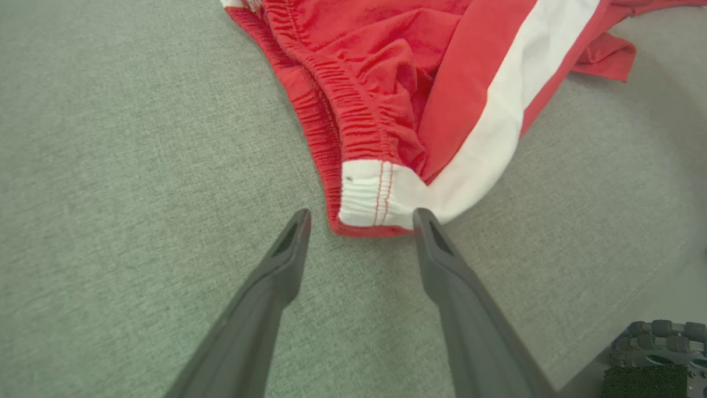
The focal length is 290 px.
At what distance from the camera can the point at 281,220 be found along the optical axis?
13.2cm

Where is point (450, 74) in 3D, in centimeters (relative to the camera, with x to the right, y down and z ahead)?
(5.3, -6.8, 15.4)

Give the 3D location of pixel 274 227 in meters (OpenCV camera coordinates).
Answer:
(-0.036, 0.013, 0.130)

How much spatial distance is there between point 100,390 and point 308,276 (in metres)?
0.087

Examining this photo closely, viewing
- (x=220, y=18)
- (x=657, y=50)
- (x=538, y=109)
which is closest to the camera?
(x=538, y=109)

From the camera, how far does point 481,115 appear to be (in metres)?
0.143

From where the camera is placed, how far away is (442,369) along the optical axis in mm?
112

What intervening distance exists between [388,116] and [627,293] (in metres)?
0.154

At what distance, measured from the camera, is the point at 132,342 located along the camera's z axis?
0.105 meters

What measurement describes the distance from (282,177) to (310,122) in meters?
0.033

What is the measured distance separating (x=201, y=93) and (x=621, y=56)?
28.4 cm

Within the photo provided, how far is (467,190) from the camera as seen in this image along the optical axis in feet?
0.434

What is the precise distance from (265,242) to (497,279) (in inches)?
4.38

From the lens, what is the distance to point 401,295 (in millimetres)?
124

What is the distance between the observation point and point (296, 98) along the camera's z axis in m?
0.153

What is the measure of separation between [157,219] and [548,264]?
19.0 centimetres

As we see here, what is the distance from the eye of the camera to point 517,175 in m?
0.160

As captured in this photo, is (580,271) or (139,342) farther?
(580,271)

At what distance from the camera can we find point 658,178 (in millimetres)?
173

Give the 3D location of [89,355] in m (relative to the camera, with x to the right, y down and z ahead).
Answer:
(-0.101, 0.060, 0.101)

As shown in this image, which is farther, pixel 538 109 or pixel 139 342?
pixel 538 109

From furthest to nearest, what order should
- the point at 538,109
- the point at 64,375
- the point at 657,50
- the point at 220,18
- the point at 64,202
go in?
1. the point at 657,50
2. the point at 220,18
3. the point at 538,109
4. the point at 64,202
5. the point at 64,375

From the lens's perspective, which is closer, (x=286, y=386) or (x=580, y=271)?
(x=286, y=386)
